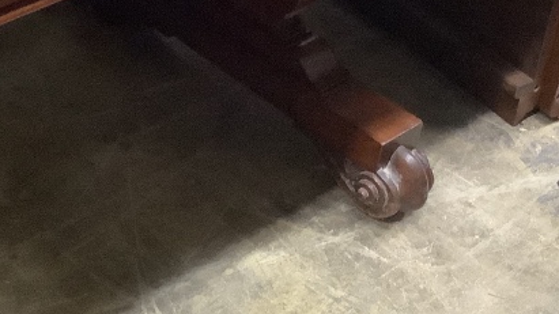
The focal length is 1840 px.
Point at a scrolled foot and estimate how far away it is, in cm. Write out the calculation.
Pixel: (389, 184)
Edge pixels: (347, 192), (431, 176)
Size in pixels = √((431 − 347)² + (192 − 176)²) = 86 px
Actual size ≈ 9.2 cm
Distance from the camera = focal length × actual size / size in pixels = 1840 × 9.2 / 86 = 196.8 cm
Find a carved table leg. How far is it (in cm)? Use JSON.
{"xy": [289, 56], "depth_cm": 204.3}
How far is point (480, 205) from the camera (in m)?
2.033
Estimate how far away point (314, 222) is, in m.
2.008
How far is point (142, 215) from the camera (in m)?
2.014
